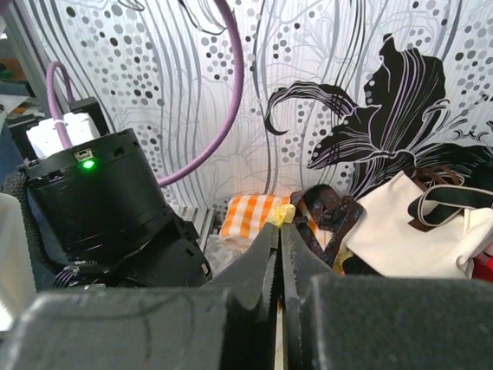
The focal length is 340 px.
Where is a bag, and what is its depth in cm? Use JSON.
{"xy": [397, 249], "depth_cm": 66.9}
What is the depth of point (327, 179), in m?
0.81
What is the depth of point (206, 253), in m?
0.80
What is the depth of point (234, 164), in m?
0.80
